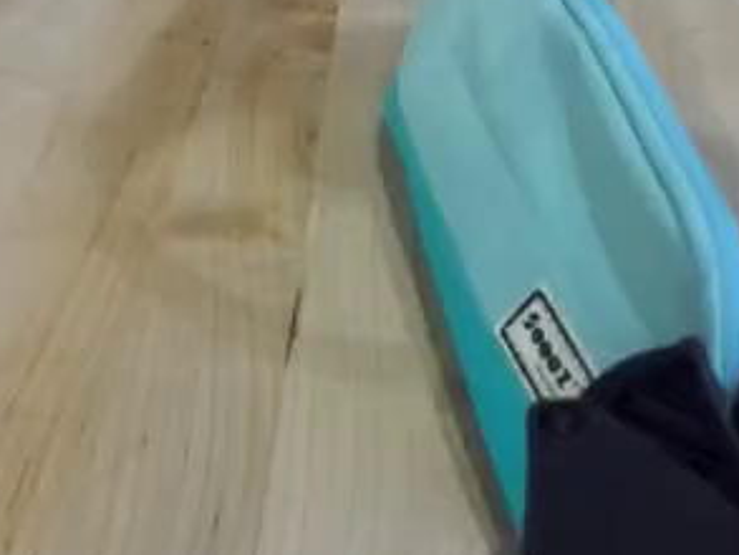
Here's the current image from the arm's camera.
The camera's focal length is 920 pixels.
Which of the small white label at pixel (543, 349) or the point at (165, 303) is the shorter distance from the camera? Use a full sentence.
Answer:
Depth-wise, of the small white label at pixel (543, 349) and the point at (165, 303), the nearer is the small white label at pixel (543, 349).
How far away from the viewer does the point at (165, 525) sit? Use a full sentence.
Answer:
The distance from the camera to the point at (165, 525) is 245 millimeters.
Which is more close to camera, the point at (631, 243) or the point at (493, 510)? Use a full sentence.
Answer:
In the depth comparison of the point at (631, 243) and the point at (493, 510), the closer one is the point at (631, 243).
Determine the additional camera distance of the point at (59, 306) over the point at (538, 170). Use a full sentence.
Answer:
The point at (59, 306) is farther from the camera than the point at (538, 170) by 65 millimeters.
Straight-line distance, the point at (59, 306) to the small white label at pixel (543, 349)? Use a full sentence.
Answer:
The small white label at pixel (543, 349) lies at a distance from the point at (59, 306) of about 151 millimeters.
Please estimate how far the point at (538, 170) lies from the point at (288, 402). Use a full sentence.
Answer:
The estimated distance from the point at (288, 402) to the point at (538, 170) is 101 millimeters.
Distance of the point at (288, 402) from camera < 100 millimeters?
Answer:
No.
